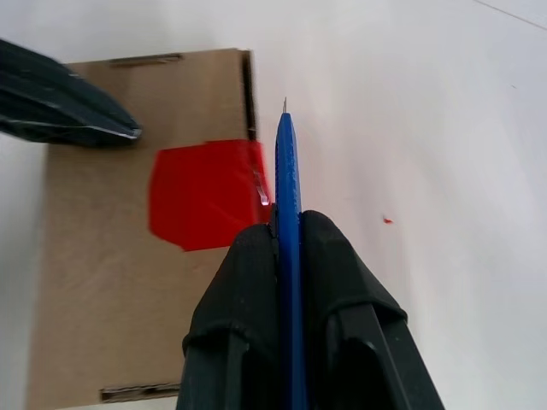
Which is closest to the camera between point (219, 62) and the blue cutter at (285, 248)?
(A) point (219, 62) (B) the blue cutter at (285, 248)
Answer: B
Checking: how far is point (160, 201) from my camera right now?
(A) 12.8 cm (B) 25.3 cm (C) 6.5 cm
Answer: A
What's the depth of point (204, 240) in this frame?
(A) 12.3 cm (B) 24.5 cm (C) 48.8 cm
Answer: A
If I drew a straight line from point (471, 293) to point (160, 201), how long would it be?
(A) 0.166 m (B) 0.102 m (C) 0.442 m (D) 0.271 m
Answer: A
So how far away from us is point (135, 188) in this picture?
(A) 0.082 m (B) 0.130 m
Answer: B
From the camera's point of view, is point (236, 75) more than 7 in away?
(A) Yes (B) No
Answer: B
